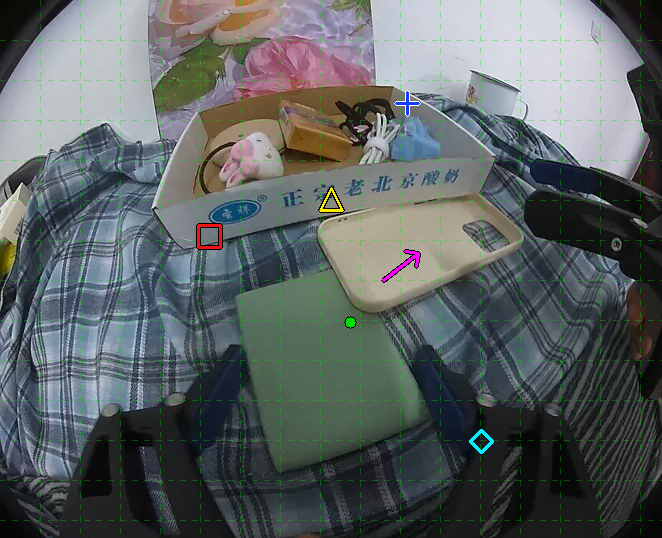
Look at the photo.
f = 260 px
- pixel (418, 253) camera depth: 15 cm
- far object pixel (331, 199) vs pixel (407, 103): Pixel (407, 103)
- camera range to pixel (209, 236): 15 cm
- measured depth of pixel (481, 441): 5 cm
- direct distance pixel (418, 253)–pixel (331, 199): 6 cm
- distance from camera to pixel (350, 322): 12 cm
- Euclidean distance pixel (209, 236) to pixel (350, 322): 10 cm
